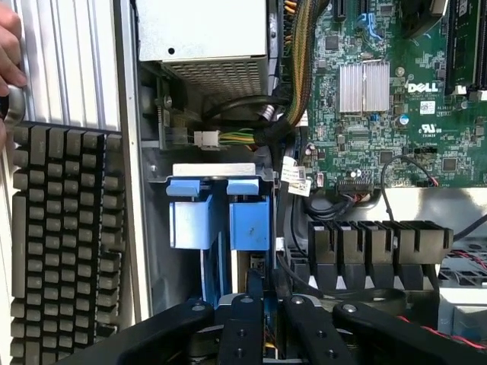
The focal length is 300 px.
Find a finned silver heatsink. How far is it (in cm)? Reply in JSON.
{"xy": [364, 81], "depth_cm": 27.1}
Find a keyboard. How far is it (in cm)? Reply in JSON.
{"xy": [68, 241], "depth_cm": 31.1}
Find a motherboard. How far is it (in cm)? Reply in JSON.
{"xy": [384, 103], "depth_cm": 27.0}
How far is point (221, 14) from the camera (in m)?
0.142
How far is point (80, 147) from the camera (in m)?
0.297
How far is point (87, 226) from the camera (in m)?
0.310
